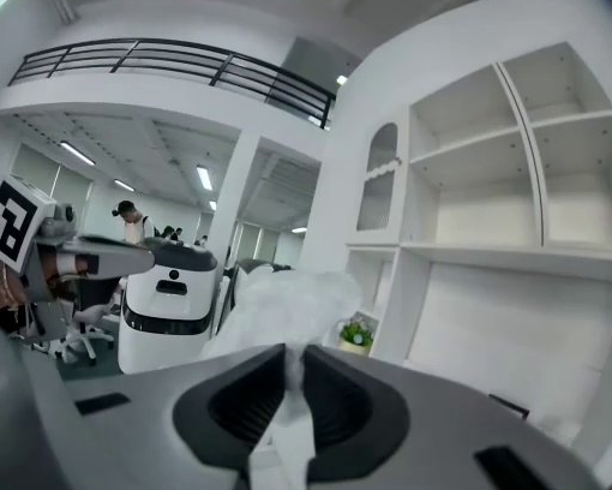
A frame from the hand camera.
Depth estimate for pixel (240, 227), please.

Approx. 606.4 cm

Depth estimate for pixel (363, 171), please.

Approx. 84.3 cm

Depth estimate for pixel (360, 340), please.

Approx. 64.4 cm

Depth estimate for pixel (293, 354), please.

Approx. 9.7 cm

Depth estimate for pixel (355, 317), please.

Approx. 74.2 cm

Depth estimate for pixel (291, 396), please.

Approx. 9.4 cm

